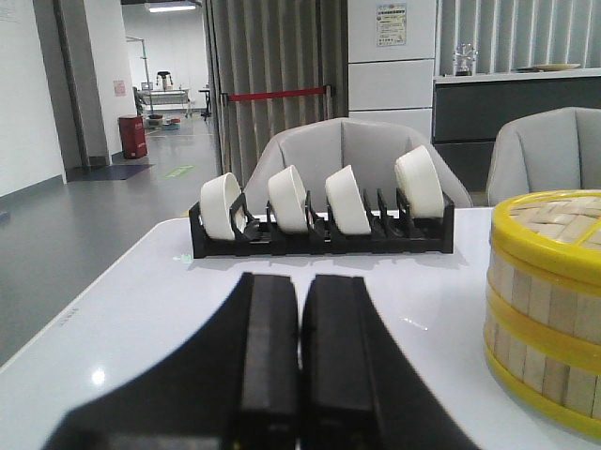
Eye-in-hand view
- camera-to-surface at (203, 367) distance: 8.1 cm
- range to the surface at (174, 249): 77.4 cm
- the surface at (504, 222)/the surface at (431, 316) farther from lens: the surface at (431, 316)
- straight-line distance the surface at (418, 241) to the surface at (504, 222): 30.2 cm
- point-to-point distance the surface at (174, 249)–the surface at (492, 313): 52.5 cm
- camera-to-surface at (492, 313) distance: 41.9 cm
